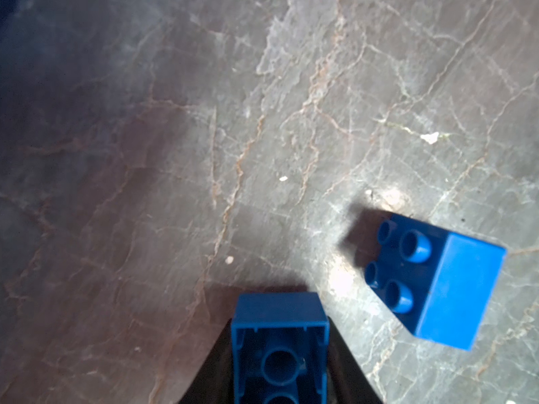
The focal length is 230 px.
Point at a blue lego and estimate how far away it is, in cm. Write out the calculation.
Location: (433, 272)
Edge pixels: (412, 333), (446, 230)
Span in pixels = √((446 - 412)² + (333 - 230)²) = 108 px
Real span ≈ 3.2 cm
Distance = focal length × real span / span in pixels = 230 × 3.2 / 108 = 6.8 cm
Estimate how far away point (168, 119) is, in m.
0.09
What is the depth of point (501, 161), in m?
0.10
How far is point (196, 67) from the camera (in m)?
0.09
